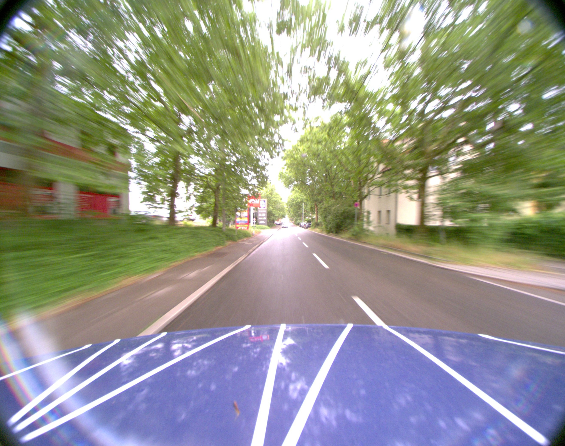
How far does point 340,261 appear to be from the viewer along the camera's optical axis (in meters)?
8.41

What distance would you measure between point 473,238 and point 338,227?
1329 cm

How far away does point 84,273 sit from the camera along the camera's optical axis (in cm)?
435

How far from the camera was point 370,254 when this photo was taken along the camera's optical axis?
9.99m

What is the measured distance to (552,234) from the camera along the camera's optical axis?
9.25m

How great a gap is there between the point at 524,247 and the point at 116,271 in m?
18.0

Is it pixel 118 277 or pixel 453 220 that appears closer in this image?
pixel 118 277

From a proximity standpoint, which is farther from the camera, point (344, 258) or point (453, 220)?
point (344, 258)

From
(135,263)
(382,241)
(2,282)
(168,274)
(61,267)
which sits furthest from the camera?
(382,241)

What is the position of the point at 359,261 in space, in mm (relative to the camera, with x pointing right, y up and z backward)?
(3129, -1512, -8166)

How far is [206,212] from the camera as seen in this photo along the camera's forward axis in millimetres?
23020

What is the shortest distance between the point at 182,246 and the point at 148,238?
1.30m

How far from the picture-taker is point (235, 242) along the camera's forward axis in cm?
1554

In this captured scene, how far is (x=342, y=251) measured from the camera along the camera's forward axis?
1120cm

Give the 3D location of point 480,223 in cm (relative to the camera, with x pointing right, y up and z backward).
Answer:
(606, 5, -609)

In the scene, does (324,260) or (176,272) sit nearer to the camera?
(176,272)

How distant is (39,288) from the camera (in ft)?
11.5

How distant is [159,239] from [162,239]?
538mm

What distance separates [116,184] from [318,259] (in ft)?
24.5

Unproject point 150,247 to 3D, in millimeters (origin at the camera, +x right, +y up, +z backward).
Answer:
(-4541, -746, -6781)

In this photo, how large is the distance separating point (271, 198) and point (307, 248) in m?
44.1

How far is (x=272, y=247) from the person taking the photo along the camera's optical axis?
13499 mm

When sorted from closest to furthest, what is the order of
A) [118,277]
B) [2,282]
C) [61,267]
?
[2,282], [61,267], [118,277]
